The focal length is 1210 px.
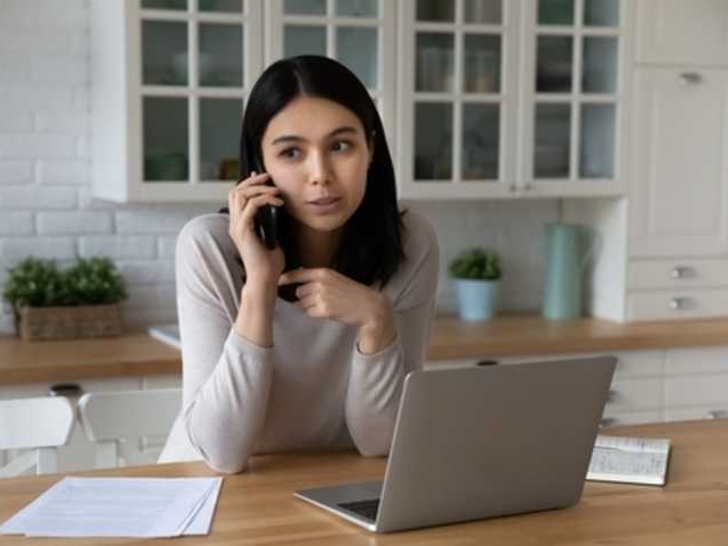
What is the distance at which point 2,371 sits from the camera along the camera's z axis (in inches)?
119

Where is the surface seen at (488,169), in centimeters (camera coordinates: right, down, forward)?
(39, -33, 381)

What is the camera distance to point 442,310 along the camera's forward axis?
4117 mm

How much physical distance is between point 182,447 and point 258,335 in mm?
333

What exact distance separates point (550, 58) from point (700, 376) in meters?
1.12

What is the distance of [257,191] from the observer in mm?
1961

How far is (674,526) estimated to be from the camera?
64.5 inches

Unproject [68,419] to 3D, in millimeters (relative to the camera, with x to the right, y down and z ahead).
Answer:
(-531, 263, 2163)

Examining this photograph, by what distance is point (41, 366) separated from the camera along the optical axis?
10.0ft

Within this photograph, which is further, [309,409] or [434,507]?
[309,409]

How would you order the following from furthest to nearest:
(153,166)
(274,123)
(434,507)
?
(153,166) → (274,123) → (434,507)

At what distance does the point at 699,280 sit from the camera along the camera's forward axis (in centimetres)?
404

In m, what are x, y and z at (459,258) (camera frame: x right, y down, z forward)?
(0.32, -0.05, 4.10)

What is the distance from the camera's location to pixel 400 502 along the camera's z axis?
1.57 meters

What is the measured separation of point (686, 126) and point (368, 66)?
1.10 m

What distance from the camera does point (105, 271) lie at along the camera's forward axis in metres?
3.53

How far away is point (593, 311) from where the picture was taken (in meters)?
4.10

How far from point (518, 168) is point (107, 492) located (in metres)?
2.34

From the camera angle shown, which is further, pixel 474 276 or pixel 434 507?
pixel 474 276

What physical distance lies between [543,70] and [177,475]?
7.76 ft

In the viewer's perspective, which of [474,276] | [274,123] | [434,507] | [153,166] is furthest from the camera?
[474,276]

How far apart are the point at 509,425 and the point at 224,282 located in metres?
0.62

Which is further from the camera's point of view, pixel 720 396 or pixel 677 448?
pixel 720 396
